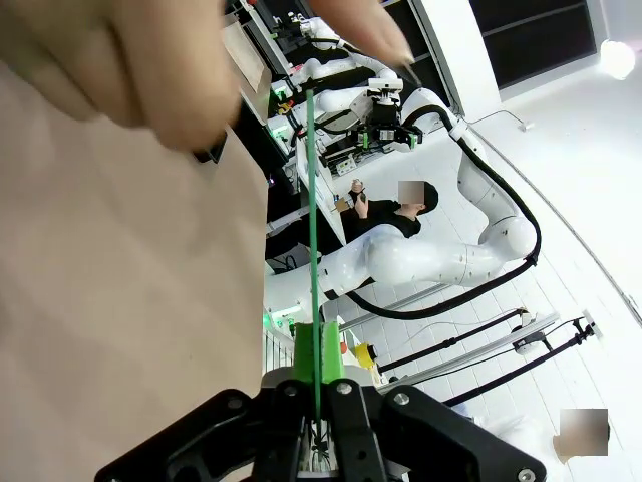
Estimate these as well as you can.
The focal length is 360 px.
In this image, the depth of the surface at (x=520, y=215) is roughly 0.80 m.
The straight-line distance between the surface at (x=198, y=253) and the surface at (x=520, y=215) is 0.74 m.
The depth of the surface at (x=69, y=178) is 0.31 m.
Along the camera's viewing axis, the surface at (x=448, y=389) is 2.22 m out.
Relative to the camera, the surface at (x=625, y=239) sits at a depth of 2.26 m.
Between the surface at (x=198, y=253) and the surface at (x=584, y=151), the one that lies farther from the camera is the surface at (x=584, y=151).
